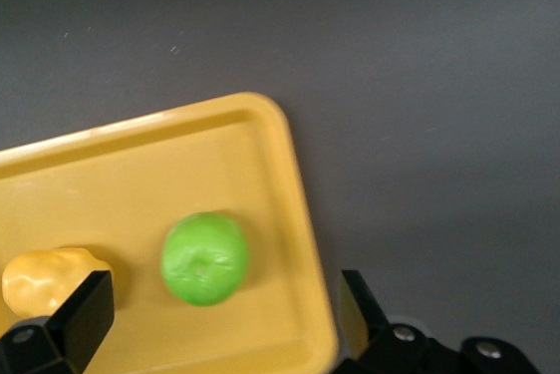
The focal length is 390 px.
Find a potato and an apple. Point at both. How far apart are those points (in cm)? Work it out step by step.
Potato: pixel (47, 279), depth: about 30.8 cm
Apple: pixel (206, 256), depth: about 29.5 cm
Difference across the image: about 13.2 cm
Depth difference = 30.8 - 29.5 = 1.3 cm
Straight-line distance = sqrt(difference across the image^2 + depth difference^2) = sqrt(13.2^2 + 1.3^2) = 13.3 cm
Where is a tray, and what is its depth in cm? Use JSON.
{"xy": [123, 178], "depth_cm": 35.6}
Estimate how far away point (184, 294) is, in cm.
29.5
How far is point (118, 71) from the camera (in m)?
0.356
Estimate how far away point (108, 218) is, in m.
0.357
